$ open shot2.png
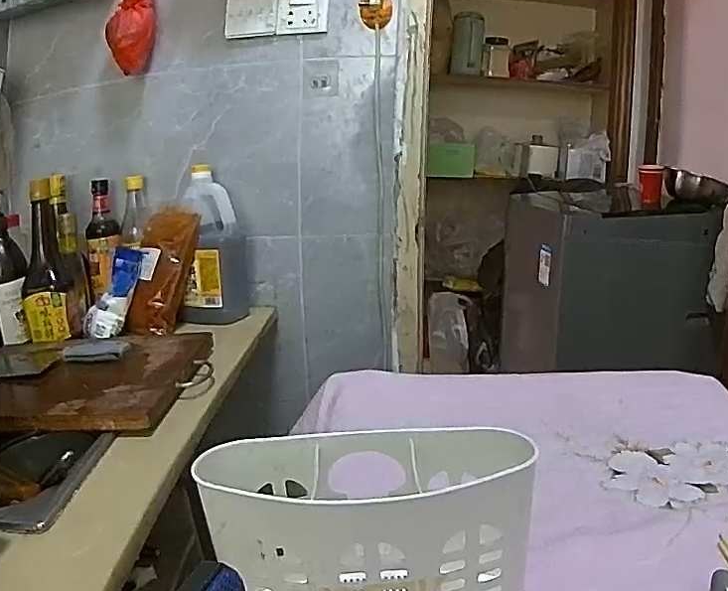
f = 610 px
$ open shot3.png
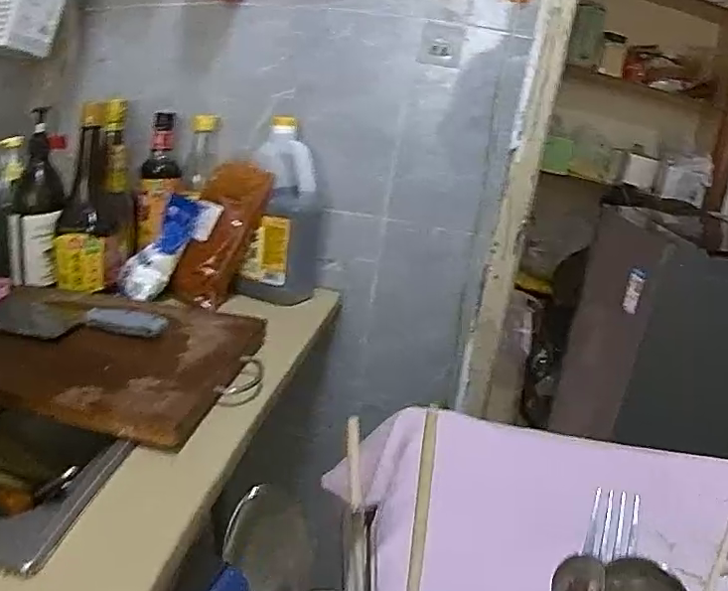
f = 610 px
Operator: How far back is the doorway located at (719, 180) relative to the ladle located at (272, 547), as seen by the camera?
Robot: about 5.4 feet
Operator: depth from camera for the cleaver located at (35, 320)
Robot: about 2.1 feet
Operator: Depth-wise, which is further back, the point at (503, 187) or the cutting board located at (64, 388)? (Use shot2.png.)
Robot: the point at (503, 187)
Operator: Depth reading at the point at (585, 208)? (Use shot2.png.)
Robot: about 4.7 feet
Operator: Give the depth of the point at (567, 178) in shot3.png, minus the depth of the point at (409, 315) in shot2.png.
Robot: 3.2 feet
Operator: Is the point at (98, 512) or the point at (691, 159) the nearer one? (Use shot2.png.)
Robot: the point at (98, 512)
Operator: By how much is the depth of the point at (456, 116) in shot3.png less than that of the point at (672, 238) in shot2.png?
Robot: 1.7 feet
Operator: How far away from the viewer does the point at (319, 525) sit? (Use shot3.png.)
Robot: about 3.5 feet
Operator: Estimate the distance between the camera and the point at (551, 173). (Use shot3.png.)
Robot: about 6.6 feet
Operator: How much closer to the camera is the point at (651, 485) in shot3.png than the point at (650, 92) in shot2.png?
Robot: 4.7 feet
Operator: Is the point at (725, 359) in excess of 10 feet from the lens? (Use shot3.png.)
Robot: no
